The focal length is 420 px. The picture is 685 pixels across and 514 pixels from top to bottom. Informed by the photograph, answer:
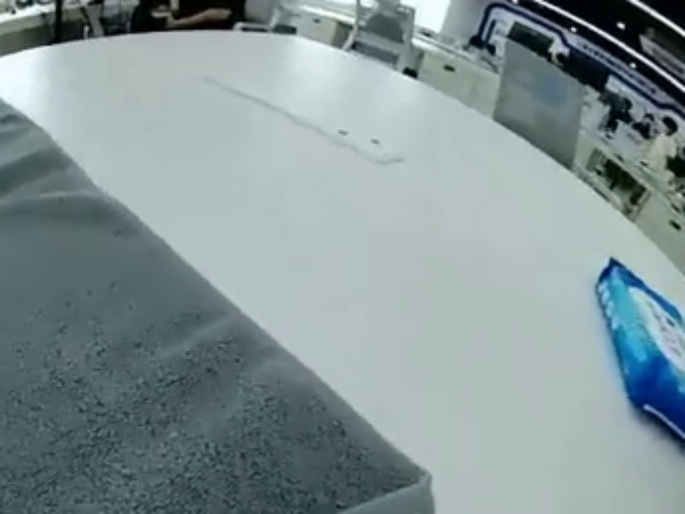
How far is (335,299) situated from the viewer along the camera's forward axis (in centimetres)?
20.8

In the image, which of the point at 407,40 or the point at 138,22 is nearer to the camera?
the point at 138,22

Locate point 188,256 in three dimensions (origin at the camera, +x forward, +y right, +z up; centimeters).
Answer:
(20.1, -7.6, 0.2)

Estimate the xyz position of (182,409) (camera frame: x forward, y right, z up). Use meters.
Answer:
(0.132, -0.056, -0.052)

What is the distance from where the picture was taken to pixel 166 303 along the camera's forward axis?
0.558 ft

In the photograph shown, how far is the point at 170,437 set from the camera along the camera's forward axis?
122mm

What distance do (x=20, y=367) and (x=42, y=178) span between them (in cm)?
16.4

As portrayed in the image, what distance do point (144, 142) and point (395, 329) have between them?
24.0cm

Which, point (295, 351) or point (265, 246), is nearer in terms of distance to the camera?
point (295, 351)

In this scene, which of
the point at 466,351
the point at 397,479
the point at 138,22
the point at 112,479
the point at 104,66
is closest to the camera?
the point at 112,479

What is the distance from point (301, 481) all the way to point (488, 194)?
0.374m

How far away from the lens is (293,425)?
142 millimetres

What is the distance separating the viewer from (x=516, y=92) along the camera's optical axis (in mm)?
1393

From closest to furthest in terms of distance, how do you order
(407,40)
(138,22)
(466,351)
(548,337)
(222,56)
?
1. (466,351)
2. (548,337)
3. (222,56)
4. (138,22)
5. (407,40)

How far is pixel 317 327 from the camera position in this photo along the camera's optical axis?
18.8 centimetres

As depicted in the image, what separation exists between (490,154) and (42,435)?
0.614 m

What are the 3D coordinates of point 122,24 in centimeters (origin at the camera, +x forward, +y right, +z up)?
(188.3, -109.8, 139.8)

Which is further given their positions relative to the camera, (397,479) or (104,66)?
(104,66)

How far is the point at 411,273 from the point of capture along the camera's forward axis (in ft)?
0.818

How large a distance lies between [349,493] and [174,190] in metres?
0.206

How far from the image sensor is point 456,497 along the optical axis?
140 millimetres

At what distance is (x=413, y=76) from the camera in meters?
2.657

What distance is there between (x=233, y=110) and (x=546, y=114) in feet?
4.768
